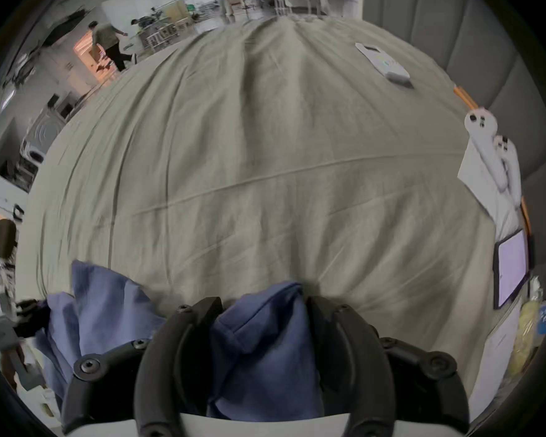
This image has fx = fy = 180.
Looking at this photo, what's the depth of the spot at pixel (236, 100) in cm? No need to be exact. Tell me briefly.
It's 15 cm away.
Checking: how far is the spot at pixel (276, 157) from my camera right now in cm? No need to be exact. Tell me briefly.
The depth is 12 cm.
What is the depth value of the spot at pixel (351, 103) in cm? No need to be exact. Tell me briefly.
I'd say 14 cm.
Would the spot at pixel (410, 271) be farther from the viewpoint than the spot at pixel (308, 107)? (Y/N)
N
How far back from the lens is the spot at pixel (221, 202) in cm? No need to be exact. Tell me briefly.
Estimated at 11 cm.
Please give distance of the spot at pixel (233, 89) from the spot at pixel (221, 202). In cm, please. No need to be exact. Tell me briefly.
Approximately 13 cm.
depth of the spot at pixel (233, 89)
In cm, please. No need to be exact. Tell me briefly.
15 cm, roughly.
